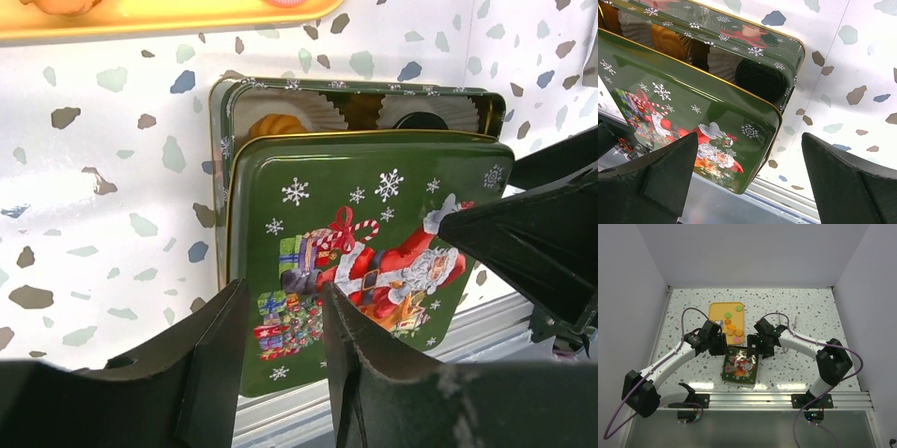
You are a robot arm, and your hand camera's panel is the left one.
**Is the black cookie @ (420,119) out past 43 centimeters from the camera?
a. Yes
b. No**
b

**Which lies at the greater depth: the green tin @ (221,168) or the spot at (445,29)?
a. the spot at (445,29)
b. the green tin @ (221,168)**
a

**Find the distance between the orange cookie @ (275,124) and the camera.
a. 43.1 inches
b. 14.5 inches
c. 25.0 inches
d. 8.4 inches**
d

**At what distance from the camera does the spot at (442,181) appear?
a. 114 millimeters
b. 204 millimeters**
b

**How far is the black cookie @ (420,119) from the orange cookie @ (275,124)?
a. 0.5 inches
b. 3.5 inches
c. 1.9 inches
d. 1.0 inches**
b

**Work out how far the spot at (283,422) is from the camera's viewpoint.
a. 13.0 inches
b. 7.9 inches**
a

